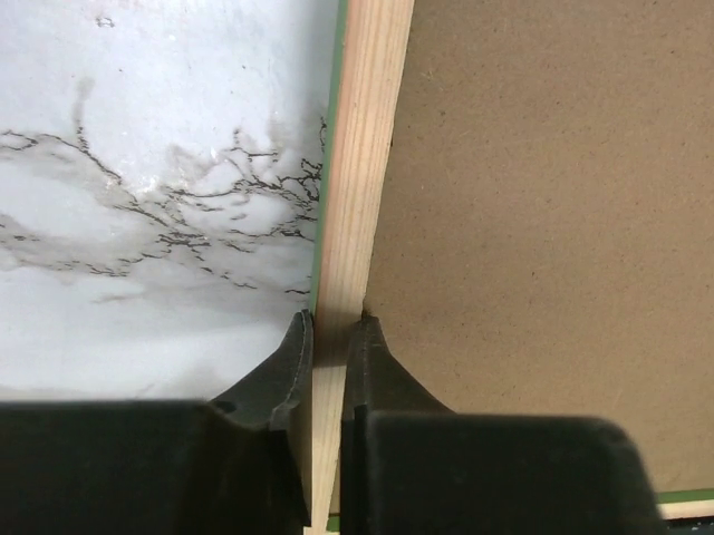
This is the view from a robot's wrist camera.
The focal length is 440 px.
nearer of the spot at (225, 288) and the spot at (280, 461) = The spot at (280, 461).
camera range to the spot at (182, 77) = 11.5 cm.
the spot at (182, 77) → the spot at (75, 215) length = 5.3 cm.
depth at the spot at (336, 284) = 13.0 cm.
depth of the spot at (75, 215) = 12.8 cm.
direct distance the spot at (280, 461)–the spot at (394, 429) = 3.0 cm.
